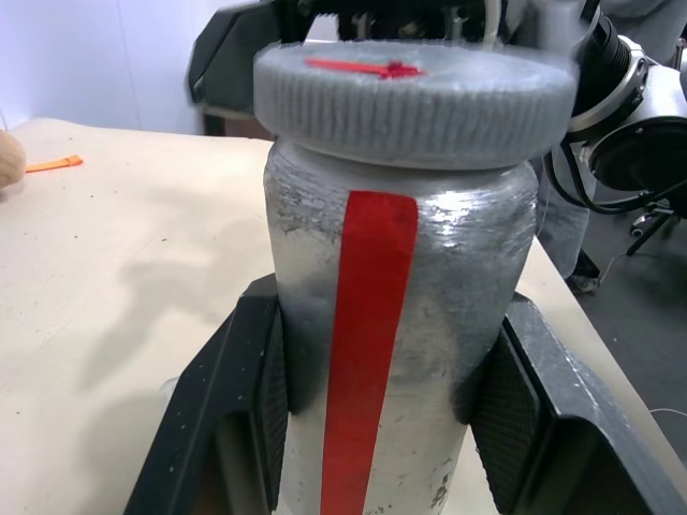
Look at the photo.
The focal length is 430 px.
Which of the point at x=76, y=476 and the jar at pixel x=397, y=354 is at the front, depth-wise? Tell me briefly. the jar at pixel x=397, y=354
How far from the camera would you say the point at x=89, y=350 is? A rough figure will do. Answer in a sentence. The camera is 11 inches from the point at x=89, y=350.
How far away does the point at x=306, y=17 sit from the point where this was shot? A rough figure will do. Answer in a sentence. That's 5 inches.
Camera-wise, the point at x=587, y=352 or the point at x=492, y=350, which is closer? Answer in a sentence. The point at x=492, y=350 is nearer.
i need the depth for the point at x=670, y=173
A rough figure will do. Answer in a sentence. That's 10 inches.
